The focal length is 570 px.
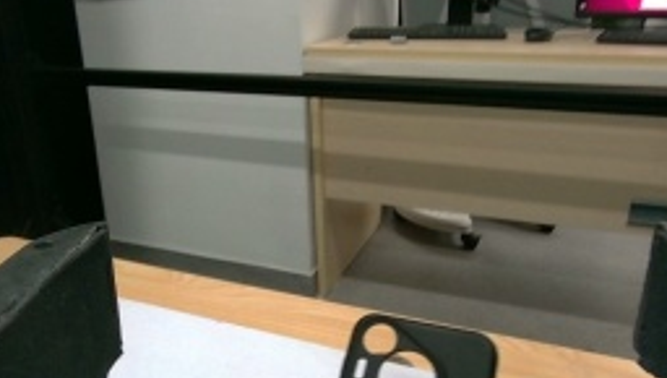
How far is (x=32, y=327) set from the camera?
2.76 inches

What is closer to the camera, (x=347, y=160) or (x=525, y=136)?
(x=525, y=136)

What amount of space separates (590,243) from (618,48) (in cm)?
93.9

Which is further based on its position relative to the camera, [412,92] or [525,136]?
[525,136]

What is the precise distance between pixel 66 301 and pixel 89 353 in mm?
11

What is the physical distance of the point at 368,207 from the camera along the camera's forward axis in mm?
2051

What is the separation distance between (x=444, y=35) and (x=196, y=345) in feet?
4.305

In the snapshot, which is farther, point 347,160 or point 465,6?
point 465,6

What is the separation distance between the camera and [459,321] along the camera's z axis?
1.599 metres

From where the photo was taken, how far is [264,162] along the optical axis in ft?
5.375

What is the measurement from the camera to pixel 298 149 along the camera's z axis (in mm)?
1587

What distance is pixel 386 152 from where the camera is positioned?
1520mm

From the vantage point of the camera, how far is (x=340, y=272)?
1852 millimetres

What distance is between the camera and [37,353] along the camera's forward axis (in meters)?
0.071

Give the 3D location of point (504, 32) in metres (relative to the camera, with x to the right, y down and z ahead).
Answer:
(0.456, -0.417, 1.535)

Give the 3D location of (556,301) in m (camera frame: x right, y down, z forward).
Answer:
(0.666, 0.337, 1.693)

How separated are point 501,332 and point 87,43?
148.1 cm

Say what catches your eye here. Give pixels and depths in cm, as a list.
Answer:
- wooden desk [579, 142]: 132.2 cm
